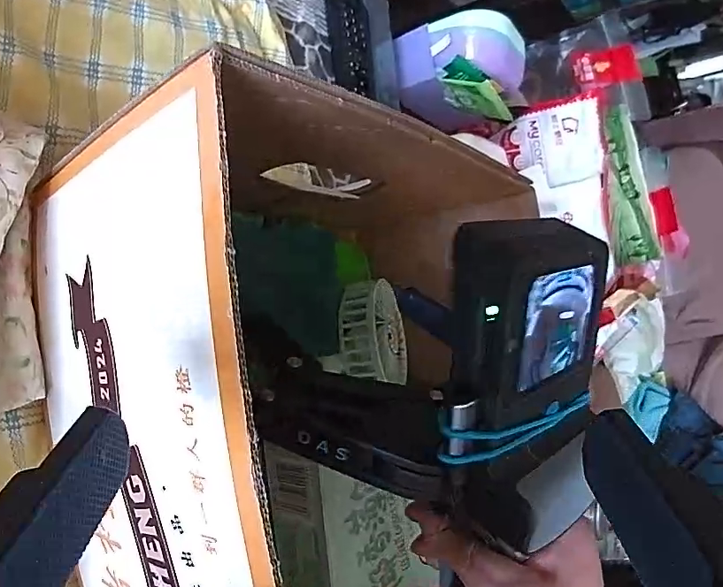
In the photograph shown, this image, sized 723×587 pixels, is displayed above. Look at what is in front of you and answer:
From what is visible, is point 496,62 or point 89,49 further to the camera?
point 496,62

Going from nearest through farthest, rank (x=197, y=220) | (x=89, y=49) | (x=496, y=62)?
(x=197, y=220), (x=89, y=49), (x=496, y=62)

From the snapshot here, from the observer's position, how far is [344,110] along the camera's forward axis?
0.197 meters

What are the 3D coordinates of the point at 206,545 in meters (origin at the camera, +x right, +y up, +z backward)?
(-0.045, -0.075, -0.145)

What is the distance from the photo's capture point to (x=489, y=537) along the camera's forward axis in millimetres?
177

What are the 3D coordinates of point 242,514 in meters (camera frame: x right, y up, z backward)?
(-0.031, -0.059, -0.134)

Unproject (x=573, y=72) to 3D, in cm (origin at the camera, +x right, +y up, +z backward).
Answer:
(26.9, 27.5, -61.0)

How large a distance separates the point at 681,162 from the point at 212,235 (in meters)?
1.751

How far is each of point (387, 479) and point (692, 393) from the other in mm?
1665

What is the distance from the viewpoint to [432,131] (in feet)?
0.793

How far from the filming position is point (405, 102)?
0.562 m

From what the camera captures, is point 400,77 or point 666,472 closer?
point 666,472

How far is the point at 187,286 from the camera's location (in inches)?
5.72

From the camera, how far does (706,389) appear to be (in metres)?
1.435

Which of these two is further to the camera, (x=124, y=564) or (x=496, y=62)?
(x=496, y=62)

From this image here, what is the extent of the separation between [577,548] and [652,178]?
583mm

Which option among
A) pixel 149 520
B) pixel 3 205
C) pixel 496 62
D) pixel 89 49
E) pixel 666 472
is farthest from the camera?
pixel 496 62

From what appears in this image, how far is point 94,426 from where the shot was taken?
0.093m

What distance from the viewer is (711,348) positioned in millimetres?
1467

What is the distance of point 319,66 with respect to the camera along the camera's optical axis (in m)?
0.448

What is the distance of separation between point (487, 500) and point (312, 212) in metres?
0.219

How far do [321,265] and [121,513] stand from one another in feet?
0.686

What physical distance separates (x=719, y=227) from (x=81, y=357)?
5.830 ft
